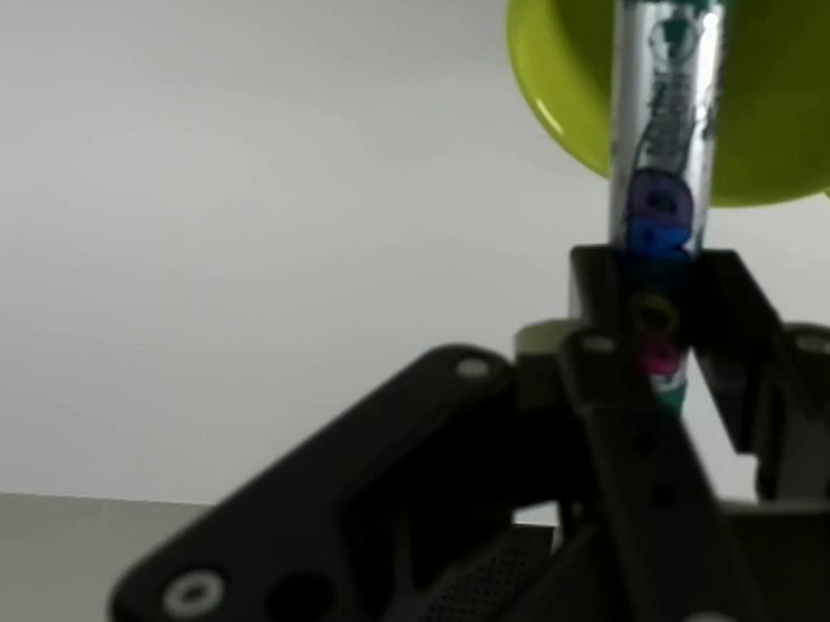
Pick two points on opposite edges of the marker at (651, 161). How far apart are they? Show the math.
True size ≈ 1.7 cm
Opposite edges: (611, 157), (710, 168)
Size in pixels = sqrt((710 - 611)^2 + (168 - 157)^2) = 100 px
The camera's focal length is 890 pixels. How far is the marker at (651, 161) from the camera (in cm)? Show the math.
Depth = focal length * true size / size in pixels = 890 * 1.7 / 100 = 15.1 cm
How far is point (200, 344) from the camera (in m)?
0.48
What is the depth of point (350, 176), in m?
0.36
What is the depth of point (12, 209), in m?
0.42
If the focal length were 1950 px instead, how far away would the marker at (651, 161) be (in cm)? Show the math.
Depth = focal length * true size / size in pixels = 1950 * 1.7 / 100 = 33.1 cm
